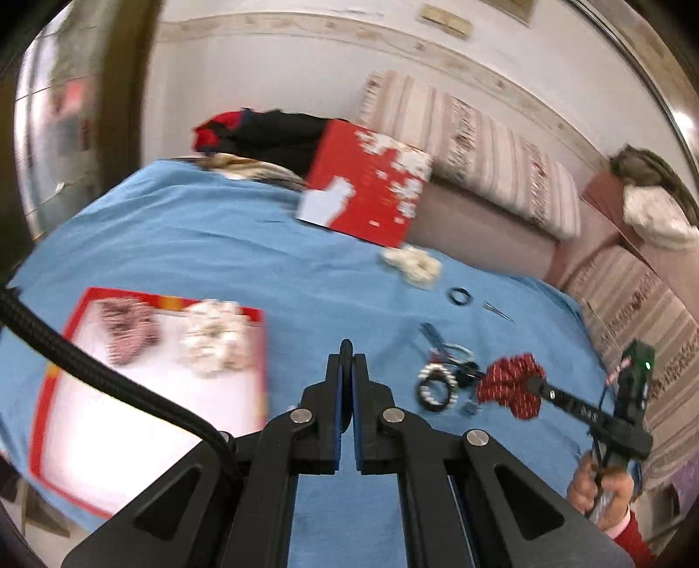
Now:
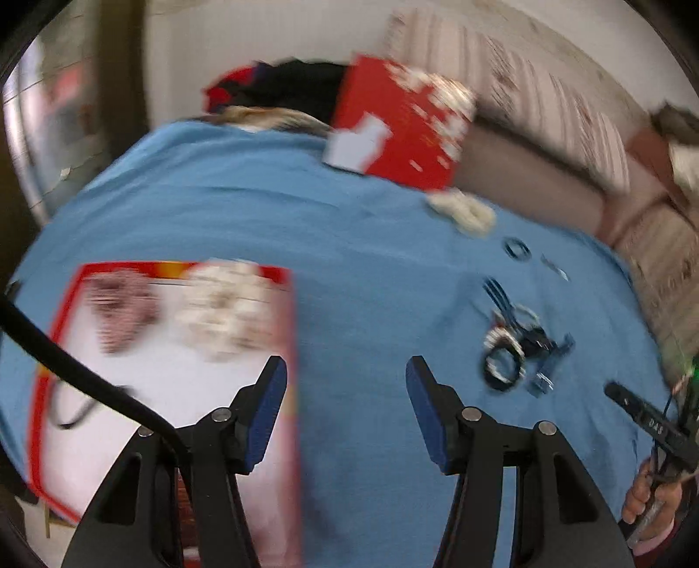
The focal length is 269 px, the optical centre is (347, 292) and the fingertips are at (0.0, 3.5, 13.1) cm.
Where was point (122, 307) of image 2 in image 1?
[129, 328]
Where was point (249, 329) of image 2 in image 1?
[232, 354]
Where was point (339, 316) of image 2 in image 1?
[300, 349]
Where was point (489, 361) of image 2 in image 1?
[423, 389]
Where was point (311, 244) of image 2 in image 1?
[281, 290]
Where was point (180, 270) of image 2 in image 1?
[178, 304]
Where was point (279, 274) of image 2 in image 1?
[256, 314]
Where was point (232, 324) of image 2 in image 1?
[220, 350]
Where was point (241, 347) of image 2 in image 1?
[226, 368]
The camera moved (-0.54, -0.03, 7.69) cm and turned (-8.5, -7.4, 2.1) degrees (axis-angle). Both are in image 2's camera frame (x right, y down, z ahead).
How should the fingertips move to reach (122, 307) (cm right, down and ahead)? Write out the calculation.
In image 1: (129, 328)
Lens distortion: significant, but it mostly cancels in the depth
With the camera's turn undone = (129, 328) rotated by (8.5, 7.4, -2.1) degrees = (184, 293)
Disparity in x = 184 - 122 = 62 px
Pixels from centre = 184 - 347 = -163 px
Depth = (focal length * move right - pixels from centre * move ahead) / disparity = (269 * (-0.54) - (-163) * 7.69) / 62 = (-145.26 - (-1253.47)) / 62 = 1108.21 / 62 = 17.9 cm
Right of the camera ≈ -20.3 cm
Down from the camera ≈ 1.4 cm
Offset = (right, down, depth) - fingertips = (-20.3, 1.4, 17.9) - (0.0, 3.5, 13.1) = (-20.3, -2.1, 4.8) cm
Would closing now pinch that exact spot? no
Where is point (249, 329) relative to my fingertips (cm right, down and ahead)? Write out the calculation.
In image 1: (232, 354)
Lens distortion: too large to triangulate
Estimated depth ≈ 19.4 cm
Right of the camera ≈ -7.5 cm
Down from the camera ≈ 2.8 cm
Offset = (right, down, depth) - fingertips = (-7.5, 2.8, 19.4) - (0.0, 3.5, 13.1) = (-7.5, -0.7, 6.3) cm
Would closing now pinch that exact spot? no
